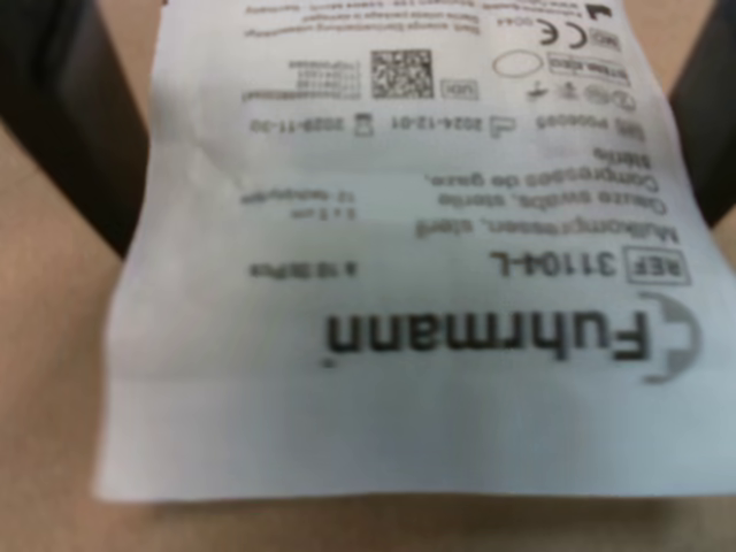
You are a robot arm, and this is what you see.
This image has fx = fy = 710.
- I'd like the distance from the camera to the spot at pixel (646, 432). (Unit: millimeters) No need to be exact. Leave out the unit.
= 83
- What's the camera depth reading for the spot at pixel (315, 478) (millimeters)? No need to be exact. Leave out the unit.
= 81
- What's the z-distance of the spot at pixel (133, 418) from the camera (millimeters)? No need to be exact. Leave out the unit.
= 84
